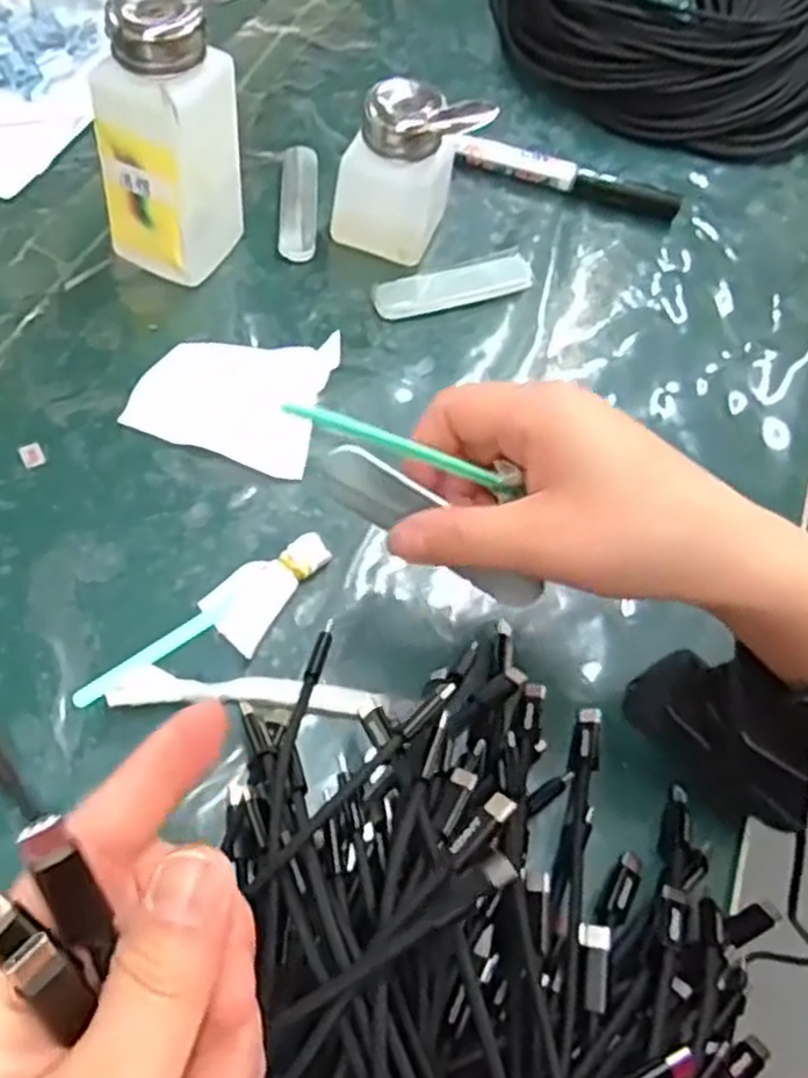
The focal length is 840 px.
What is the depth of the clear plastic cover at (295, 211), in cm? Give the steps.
Edges: (301, 145), (296, 263)
True span ≈ 6.6 cm
Apparent span = √((301 − 296)² + (263 − 145)²) = 118 px
Distance from the camera = focal length × true span / apparent span = 840 × 6.6 / 118 = 47.0 cm
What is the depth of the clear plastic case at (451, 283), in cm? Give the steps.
Edges: (373, 305), (532, 269)
True span ≈ 8.5 cm
Apparent span = √((532 − 373)² + (305 − 269)²) = 163 px
Distance from the camera = focal length × true span / apparent span = 840 × 8.5 / 163 = 43.8 cm
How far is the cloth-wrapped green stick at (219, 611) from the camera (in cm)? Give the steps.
Edges: (83, 708), (315, 532)
True span ≈ 11.7 cm
Apparent span = √((315 − 83)² + (708 − 532)²) = 291 px
Distance from the camera = focal length × true span / apparent span = 840 × 11.7 / 291 = 33.8 cm
